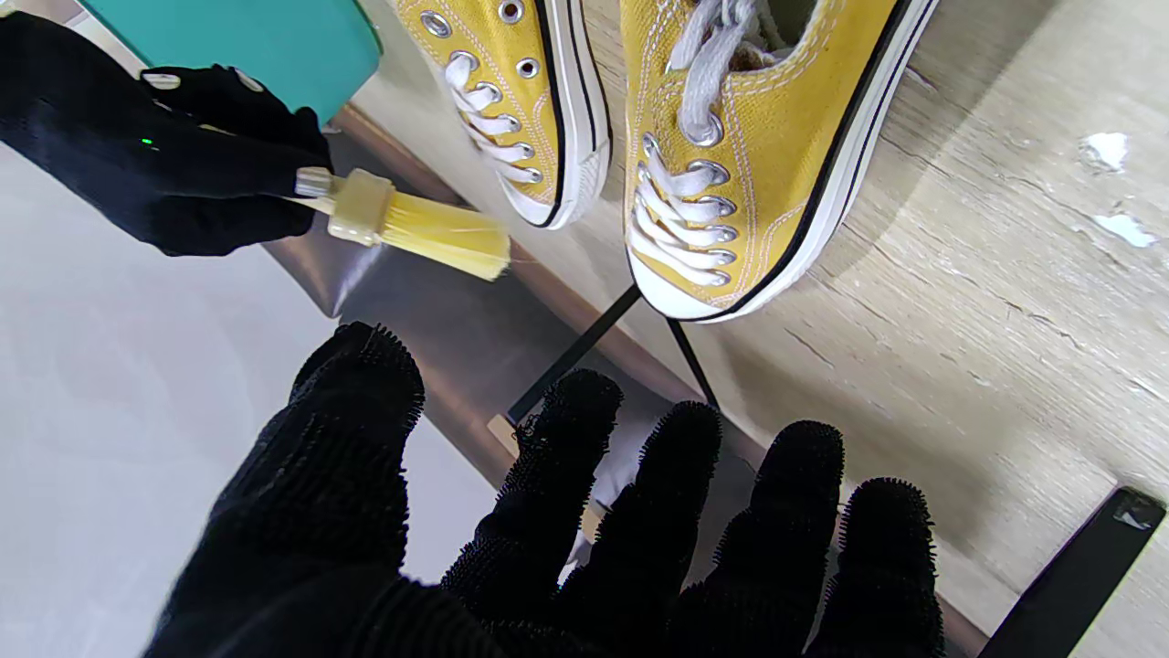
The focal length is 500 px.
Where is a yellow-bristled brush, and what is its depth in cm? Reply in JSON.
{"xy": [411, 224], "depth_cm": 24.1}
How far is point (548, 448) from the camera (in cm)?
12.0
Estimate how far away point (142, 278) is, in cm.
61.2
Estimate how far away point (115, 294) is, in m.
0.604
